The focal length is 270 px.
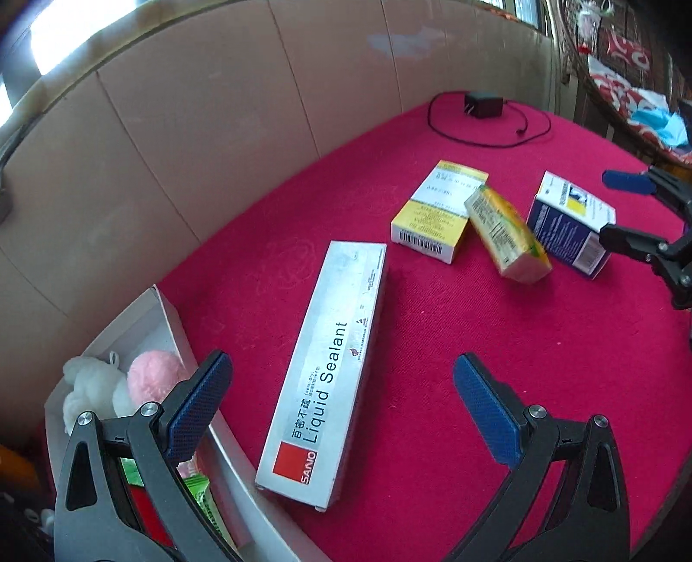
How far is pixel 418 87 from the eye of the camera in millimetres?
388

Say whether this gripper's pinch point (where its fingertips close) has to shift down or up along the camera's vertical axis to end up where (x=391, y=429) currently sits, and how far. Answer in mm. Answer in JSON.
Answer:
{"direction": "down", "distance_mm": 54}

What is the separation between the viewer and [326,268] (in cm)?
18.6

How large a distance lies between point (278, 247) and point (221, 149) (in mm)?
136

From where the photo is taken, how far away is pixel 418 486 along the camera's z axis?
118 mm

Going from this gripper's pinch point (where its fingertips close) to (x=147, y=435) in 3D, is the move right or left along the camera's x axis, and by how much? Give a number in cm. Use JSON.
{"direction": "left", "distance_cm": 5.5}

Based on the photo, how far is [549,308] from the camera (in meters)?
0.159

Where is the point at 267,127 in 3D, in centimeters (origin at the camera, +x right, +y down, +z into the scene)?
(-9.0, -18.6, 27.0)

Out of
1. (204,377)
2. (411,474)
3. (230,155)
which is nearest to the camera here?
(204,377)

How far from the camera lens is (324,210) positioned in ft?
0.900

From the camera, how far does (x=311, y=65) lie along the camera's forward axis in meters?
0.253

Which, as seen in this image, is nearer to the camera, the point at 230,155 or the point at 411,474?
the point at 411,474

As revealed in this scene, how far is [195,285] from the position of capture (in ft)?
0.823

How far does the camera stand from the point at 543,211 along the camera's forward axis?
16.0 cm

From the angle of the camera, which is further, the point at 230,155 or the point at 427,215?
the point at 230,155

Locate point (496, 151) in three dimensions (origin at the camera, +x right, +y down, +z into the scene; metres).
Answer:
(0.208, -0.178, 0.285)

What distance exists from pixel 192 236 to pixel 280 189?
0.126 metres

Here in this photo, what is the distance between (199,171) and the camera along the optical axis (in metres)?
0.245

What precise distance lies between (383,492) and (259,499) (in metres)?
0.072

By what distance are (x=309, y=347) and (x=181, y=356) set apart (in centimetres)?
9.4

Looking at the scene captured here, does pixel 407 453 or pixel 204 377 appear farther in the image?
pixel 407 453

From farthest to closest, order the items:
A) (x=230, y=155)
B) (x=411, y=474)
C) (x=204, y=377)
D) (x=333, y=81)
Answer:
(x=333, y=81), (x=230, y=155), (x=411, y=474), (x=204, y=377)

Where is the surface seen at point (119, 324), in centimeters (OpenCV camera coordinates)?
(-21.9, 4.1, 19.2)

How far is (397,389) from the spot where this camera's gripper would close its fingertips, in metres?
0.054

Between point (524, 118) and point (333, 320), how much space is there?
512 mm

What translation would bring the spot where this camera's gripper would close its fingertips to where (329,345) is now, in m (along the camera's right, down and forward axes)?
(-0.007, 0.001, 0.023)

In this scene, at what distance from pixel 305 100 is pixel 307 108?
0.012 metres
